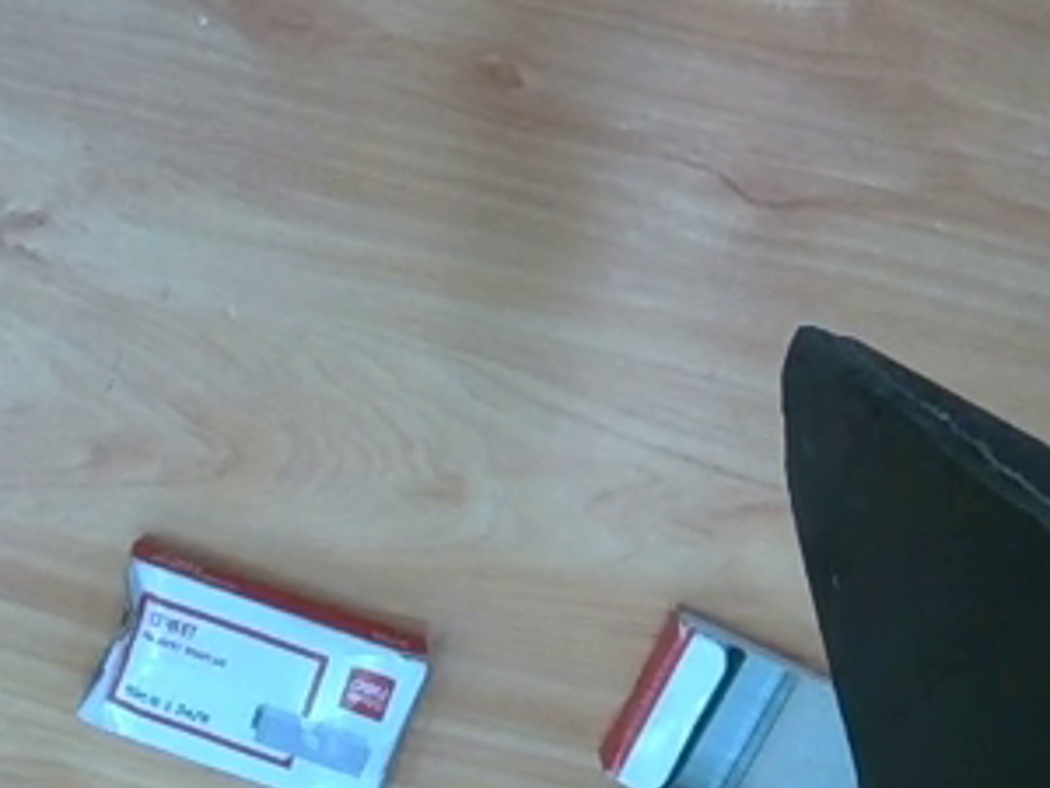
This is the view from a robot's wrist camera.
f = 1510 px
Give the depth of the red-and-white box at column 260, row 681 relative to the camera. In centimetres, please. 32.2 centimeters
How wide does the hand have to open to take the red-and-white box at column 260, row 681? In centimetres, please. 4.2 centimeters
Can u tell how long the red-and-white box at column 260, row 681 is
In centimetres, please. 6.5 centimeters
